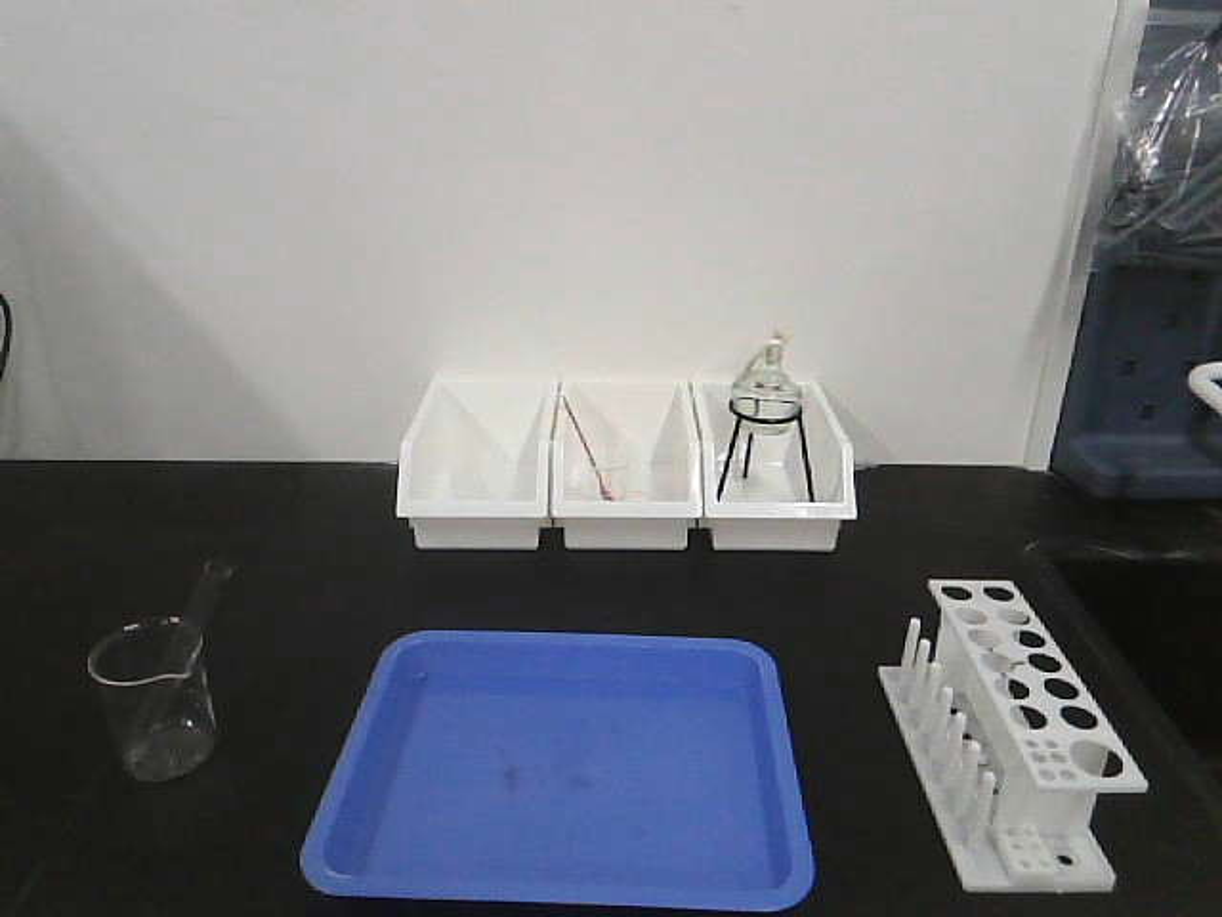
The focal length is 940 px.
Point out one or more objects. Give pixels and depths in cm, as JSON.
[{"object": "white test tube rack", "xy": [1014, 746], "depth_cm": 62.0}, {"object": "small clear beaker in bin", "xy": [594, 478], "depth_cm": 111.4}, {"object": "grey-blue pegboard drying rack", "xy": [1131, 423], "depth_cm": 112.8}, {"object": "clear glass beaker", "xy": [165, 715], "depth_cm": 72.9}, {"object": "blue plastic tray", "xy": [499, 761], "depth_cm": 72.5}, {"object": "plastic bag of pegs", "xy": [1167, 136], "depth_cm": 94.8}]
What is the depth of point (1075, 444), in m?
1.12
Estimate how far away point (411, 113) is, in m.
1.02
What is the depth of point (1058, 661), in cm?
68.7
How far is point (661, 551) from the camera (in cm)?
99.0
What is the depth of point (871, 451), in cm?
117.3
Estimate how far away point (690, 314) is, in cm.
110.5
